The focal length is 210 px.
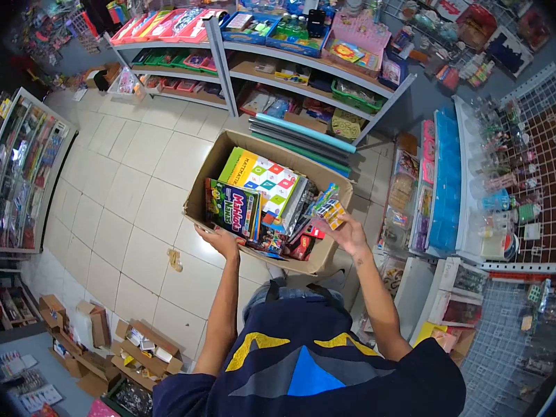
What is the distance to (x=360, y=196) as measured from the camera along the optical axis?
4.853 ft

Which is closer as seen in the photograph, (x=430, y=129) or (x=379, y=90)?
(x=379, y=90)

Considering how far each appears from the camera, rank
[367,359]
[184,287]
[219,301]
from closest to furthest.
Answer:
[367,359], [219,301], [184,287]

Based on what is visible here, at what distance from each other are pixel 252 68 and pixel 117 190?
135.3cm

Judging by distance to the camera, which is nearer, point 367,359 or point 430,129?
point 367,359

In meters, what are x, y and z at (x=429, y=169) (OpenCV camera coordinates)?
(0.888, -0.235, 1.012)

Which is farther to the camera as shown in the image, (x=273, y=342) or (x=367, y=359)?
(x=273, y=342)

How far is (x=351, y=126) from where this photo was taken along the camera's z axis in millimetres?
1288

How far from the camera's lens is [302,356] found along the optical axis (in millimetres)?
271

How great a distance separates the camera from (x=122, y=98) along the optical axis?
1.417 metres

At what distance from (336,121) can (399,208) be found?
2.383ft

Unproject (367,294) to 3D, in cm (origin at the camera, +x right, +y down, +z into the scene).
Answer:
(21.1, 20.2, 44.6)

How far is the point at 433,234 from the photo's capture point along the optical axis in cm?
80.9

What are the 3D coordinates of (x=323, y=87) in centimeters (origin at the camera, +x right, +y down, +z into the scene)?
(24.9, -68.4, 104.8)

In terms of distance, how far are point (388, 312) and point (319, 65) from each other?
968mm

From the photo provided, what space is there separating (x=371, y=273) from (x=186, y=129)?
1.571 m

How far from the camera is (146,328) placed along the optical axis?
1181 millimetres

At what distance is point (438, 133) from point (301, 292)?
1.146 metres

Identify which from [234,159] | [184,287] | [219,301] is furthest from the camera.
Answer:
[184,287]

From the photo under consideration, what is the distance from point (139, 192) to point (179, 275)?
2.279 ft

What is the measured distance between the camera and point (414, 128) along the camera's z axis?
1264 millimetres

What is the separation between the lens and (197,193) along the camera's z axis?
648mm

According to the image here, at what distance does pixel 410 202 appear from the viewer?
1.247 metres
